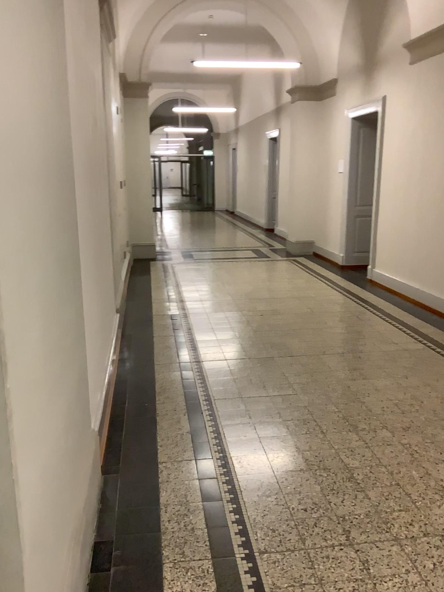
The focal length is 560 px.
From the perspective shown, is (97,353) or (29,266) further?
(97,353)

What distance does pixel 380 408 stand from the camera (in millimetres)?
3680

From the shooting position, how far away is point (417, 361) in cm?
456

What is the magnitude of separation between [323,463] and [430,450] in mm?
640

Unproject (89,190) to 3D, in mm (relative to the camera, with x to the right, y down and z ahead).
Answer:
(-741, -591, 3116)

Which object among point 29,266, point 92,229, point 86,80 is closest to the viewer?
point 29,266

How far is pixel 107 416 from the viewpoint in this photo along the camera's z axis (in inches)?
141

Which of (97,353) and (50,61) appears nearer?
(50,61)

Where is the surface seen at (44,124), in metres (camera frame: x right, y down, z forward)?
(-0.55, -0.53, 1.73)

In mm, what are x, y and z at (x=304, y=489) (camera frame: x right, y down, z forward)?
(410, 958, 2757)

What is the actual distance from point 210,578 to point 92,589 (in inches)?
17.6

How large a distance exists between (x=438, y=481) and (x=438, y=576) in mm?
702

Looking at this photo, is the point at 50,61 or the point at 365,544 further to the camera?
the point at 365,544

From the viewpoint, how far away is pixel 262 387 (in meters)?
4.07

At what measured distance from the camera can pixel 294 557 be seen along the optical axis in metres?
2.28

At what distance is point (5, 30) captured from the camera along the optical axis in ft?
4.18

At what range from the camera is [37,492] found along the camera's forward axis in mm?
1442

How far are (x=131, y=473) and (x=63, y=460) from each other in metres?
1.03

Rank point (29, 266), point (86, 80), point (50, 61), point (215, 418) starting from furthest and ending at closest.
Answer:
point (215, 418)
point (86, 80)
point (50, 61)
point (29, 266)

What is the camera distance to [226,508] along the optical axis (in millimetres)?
2611

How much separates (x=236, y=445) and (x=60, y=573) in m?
1.58

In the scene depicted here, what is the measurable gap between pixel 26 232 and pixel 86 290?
56.1 inches

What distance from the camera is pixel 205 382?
416 centimetres
